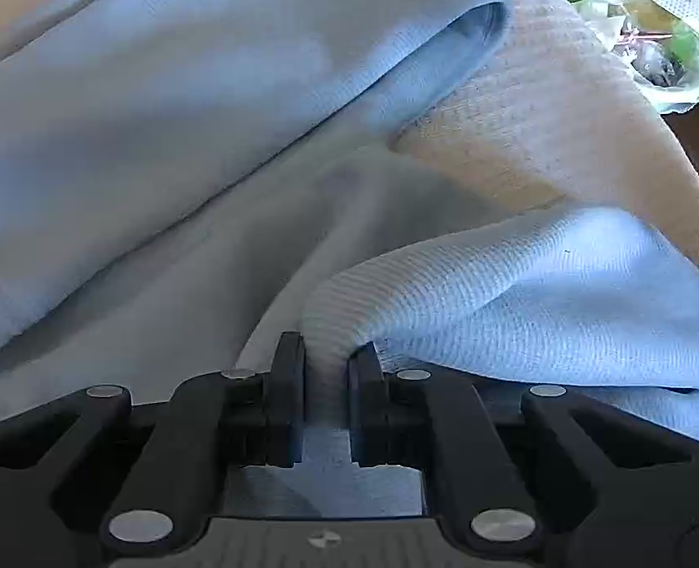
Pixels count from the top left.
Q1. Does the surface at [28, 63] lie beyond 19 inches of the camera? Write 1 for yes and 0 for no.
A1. 0

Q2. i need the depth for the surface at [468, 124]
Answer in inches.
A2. around 11.2 inches

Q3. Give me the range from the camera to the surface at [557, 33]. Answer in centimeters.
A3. around 33.1 centimeters

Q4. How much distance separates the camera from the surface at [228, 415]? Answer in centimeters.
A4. around 9.5 centimeters

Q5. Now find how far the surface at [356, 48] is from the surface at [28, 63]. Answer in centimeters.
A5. around 13.9 centimeters

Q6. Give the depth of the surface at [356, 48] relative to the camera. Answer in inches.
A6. around 9.8 inches

